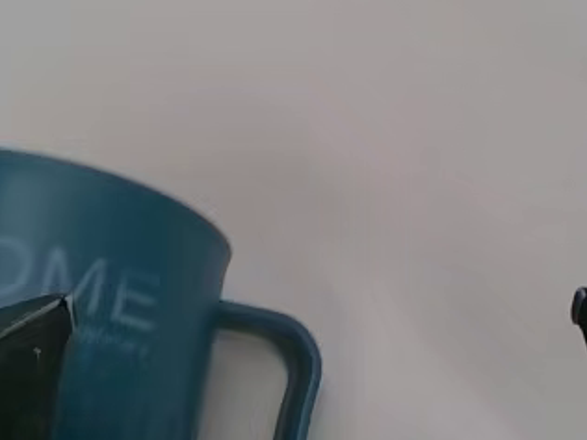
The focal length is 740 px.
How long would a straight line from the point at (73, 283) to the point at (192, 331) be (cm)?
Answer:
around 3 cm
Is the point at (435, 400) more than 8 cm from where the picture was taken? True or false?
Answer:
true
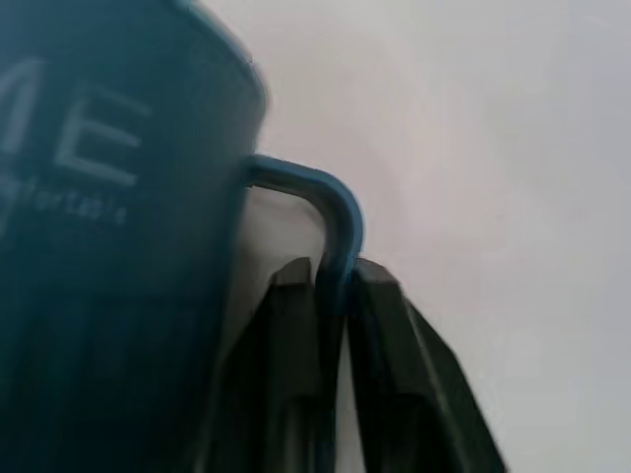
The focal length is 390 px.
How long would a straight line from the point at (299, 246) to the point at (395, 295) be (cm)?
Answer:
around 3 cm
Is the point at (299, 246) more than 4 cm from where the picture was taken? True or false?
Answer:
true
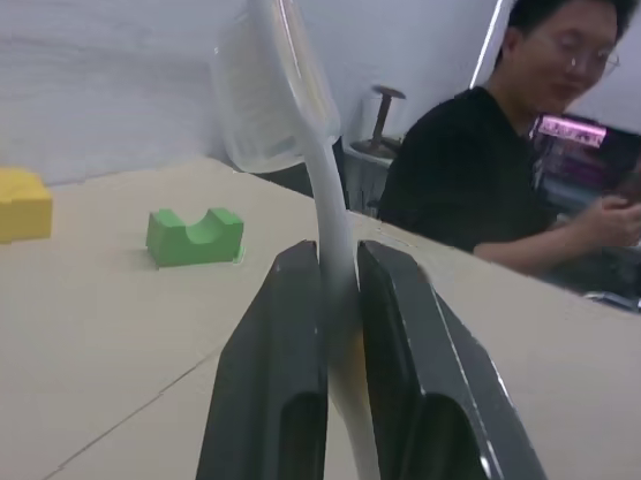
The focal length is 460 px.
How long would a straight line from the point at (339, 296) to the point at (513, 86) be (cm)?
Answer:
around 91 cm
Is the point at (391, 311) more than 4.8 cm from where the picture was taken? True or false?
Answer:
true
